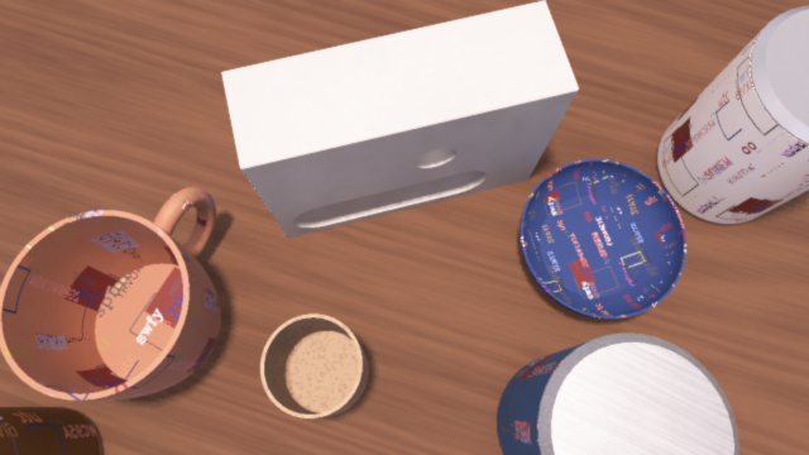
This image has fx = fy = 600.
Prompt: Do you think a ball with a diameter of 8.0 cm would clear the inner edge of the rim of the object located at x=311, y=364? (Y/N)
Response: N

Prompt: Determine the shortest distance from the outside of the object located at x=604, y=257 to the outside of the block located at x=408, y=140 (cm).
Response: Approx. 0.9 cm

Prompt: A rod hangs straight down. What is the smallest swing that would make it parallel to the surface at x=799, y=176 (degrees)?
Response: Approx. 0 deg

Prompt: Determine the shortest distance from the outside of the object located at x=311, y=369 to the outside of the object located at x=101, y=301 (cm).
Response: Approx. 3.3 cm

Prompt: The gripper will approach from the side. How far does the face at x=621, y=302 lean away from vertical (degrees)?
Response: Approx. 49 deg

